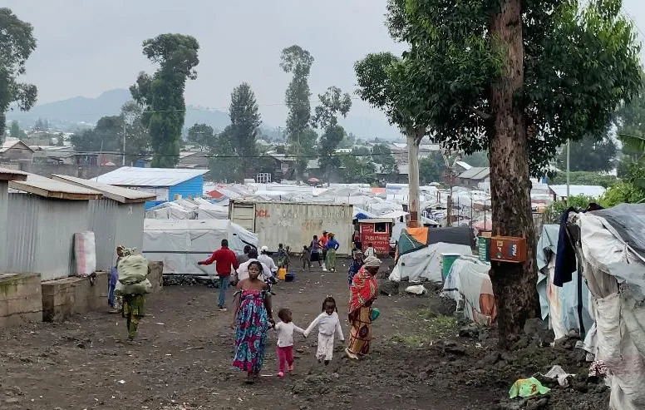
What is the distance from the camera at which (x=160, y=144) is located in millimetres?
70875

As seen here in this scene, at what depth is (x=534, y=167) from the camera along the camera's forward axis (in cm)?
1301

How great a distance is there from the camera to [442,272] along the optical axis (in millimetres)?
21125

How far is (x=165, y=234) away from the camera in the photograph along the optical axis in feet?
73.5

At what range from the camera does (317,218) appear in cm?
3412

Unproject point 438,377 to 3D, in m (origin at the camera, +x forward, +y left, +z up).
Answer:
(9.95, -1.47, -2.19)

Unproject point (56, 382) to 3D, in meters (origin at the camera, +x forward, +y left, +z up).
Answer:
(9.04, 3.07, -2.05)

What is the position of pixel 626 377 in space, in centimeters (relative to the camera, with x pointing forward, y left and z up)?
(668, -259, -147)

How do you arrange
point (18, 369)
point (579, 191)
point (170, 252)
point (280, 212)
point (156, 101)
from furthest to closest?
point (156, 101), point (579, 191), point (280, 212), point (170, 252), point (18, 369)

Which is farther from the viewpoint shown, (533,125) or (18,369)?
(533,125)

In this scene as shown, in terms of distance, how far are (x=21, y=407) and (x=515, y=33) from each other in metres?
8.05

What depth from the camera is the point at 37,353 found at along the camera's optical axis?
10.4 m

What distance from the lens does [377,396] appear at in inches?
358

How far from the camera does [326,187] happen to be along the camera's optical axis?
6053 cm

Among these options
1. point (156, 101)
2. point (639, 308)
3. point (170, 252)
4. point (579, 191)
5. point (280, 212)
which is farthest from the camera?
point (156, 101)

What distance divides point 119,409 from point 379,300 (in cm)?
1232

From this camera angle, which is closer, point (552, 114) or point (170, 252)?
point (552, 114)

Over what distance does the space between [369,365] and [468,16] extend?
502 cm

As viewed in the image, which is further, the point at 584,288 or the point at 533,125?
the point at 533,125

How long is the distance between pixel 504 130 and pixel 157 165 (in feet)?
212

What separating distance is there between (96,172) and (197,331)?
184ft

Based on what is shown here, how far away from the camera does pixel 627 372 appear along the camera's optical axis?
6.67 metres

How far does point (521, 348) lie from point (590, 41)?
177 inches
